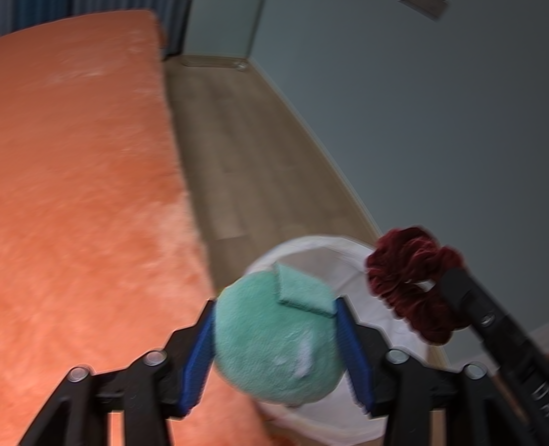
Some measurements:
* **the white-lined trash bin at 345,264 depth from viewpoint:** 0.379 metres
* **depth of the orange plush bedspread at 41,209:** 0.274 metres
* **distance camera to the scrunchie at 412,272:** 0.150 metres
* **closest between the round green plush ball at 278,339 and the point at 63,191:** The round green plush ball at 278,339
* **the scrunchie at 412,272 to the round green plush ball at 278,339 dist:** 0.098 metres
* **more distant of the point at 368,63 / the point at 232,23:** The point at 232,23
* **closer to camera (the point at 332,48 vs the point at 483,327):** The point at 483,327
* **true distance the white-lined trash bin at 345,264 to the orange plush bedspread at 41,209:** 0.436 metres
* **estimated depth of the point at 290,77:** 1.423 metres
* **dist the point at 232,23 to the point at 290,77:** 0.723 metres
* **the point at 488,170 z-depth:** 0.635 metres
